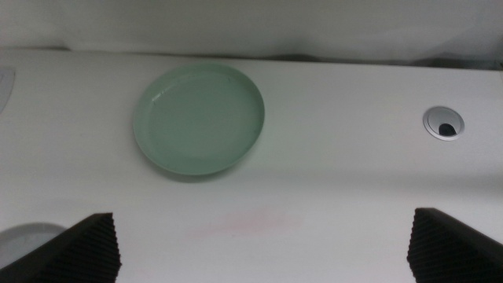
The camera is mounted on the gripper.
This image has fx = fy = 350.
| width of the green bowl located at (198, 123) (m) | 0.19 |
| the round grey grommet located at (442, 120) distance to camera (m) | 0.52 |
